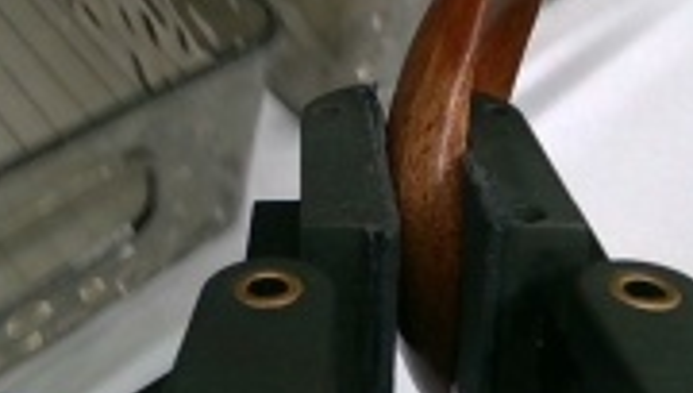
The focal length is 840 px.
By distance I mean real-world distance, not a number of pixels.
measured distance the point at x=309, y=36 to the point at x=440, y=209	5.6 inches
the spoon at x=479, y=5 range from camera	4.3 inches
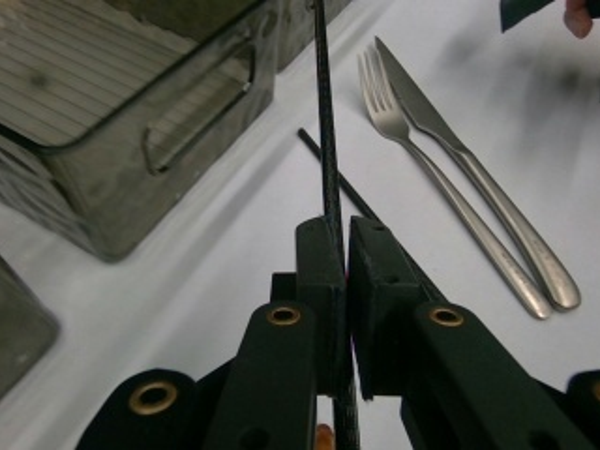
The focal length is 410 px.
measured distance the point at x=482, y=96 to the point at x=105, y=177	10.4 inches
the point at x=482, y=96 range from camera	11.7 inches
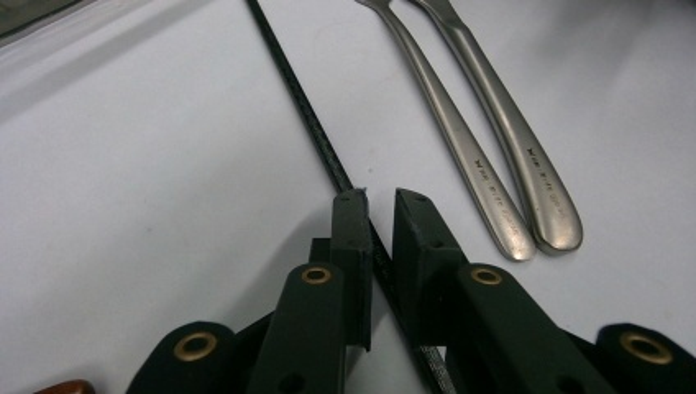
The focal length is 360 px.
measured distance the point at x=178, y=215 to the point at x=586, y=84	7.3 inches
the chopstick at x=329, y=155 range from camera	5.1 inches
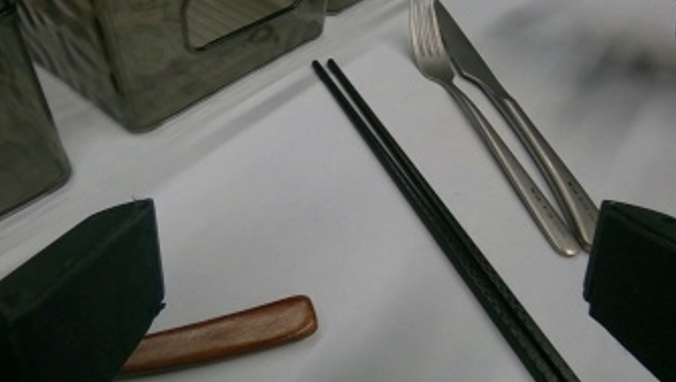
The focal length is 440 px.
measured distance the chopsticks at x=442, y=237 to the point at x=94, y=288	6.1 inches
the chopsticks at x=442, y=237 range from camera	7.8 inches
